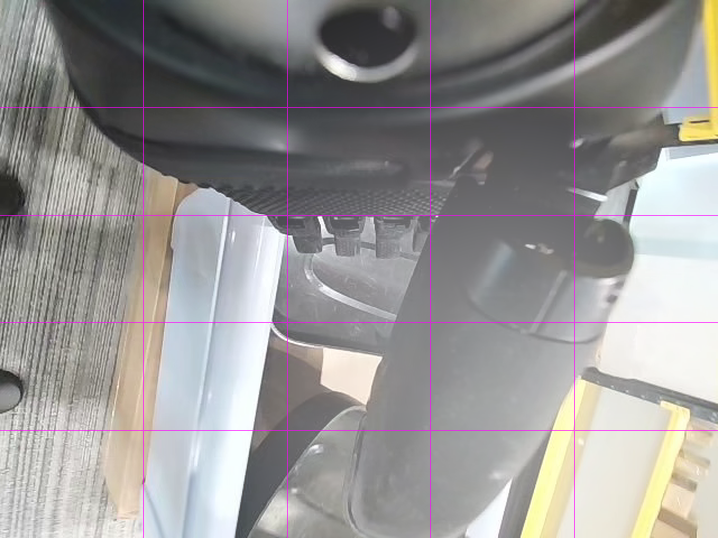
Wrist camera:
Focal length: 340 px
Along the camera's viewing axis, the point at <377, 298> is 31.7 centimetres out.
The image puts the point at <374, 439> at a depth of 7.3 centimetres.
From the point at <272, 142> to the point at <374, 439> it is 6.2 centimetres.
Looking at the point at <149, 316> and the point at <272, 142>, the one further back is the point at <149, 316>.
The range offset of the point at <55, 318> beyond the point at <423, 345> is 39.6 centimetres.
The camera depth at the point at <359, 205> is 8.1 centimetres.
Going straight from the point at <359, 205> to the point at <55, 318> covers 58.0 centimetres.
